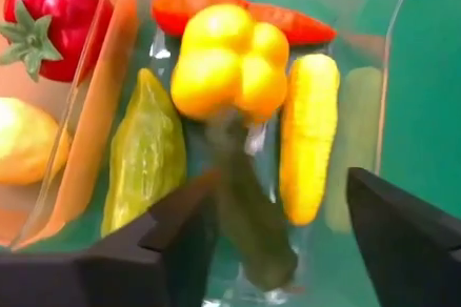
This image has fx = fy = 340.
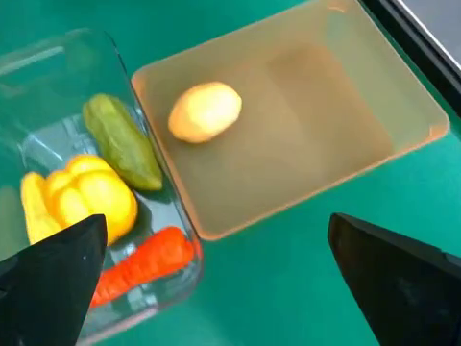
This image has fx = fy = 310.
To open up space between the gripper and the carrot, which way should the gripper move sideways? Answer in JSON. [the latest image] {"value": "right"}
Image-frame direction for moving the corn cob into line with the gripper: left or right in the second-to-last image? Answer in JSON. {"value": "left"}
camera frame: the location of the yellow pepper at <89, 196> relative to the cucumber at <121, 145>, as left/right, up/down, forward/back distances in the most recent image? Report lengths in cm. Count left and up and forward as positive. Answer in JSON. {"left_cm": 1.7, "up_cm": -4.8, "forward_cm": -4.5}
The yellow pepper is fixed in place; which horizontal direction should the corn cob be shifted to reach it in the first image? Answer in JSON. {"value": "left"}
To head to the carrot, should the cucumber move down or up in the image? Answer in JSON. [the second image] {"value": "down"}
